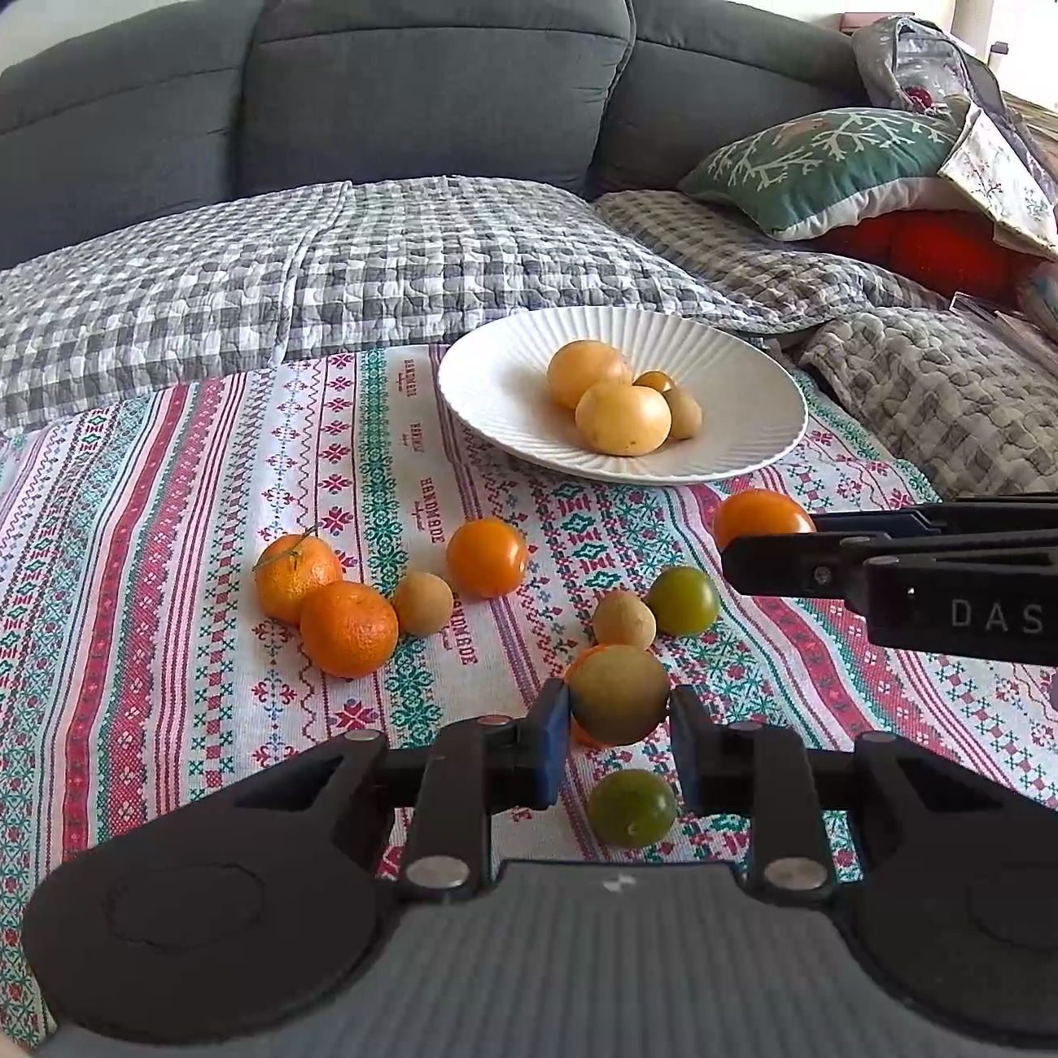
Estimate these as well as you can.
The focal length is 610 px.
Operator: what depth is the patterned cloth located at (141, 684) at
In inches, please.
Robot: 7.4 inches
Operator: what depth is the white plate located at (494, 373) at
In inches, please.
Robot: 13.8 inches
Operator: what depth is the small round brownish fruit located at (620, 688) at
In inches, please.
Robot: 5.8 inches
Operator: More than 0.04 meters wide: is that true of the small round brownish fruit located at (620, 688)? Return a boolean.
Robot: False
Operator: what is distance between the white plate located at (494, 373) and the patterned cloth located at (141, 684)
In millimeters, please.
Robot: 261 millimeters
